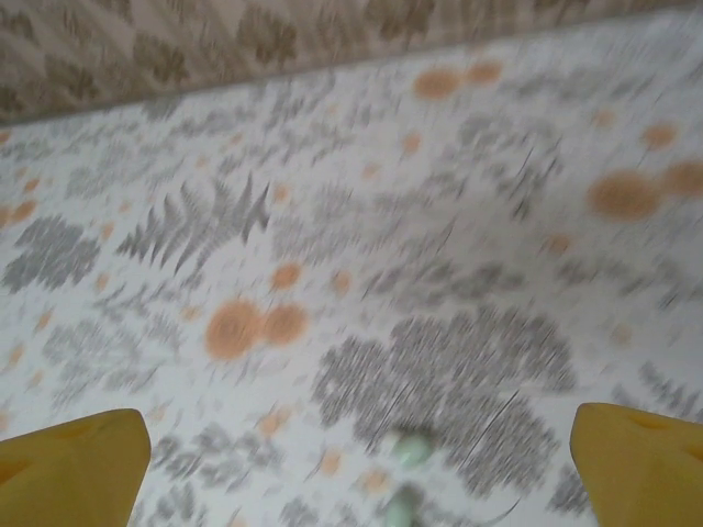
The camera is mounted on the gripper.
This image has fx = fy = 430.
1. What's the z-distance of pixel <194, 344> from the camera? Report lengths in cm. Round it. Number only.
32
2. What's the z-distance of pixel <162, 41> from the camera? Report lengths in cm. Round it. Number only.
47
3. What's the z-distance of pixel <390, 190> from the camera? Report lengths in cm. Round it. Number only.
33
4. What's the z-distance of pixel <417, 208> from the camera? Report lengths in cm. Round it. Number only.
32
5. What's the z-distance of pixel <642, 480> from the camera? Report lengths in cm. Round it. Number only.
7
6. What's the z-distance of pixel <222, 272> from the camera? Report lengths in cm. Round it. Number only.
34
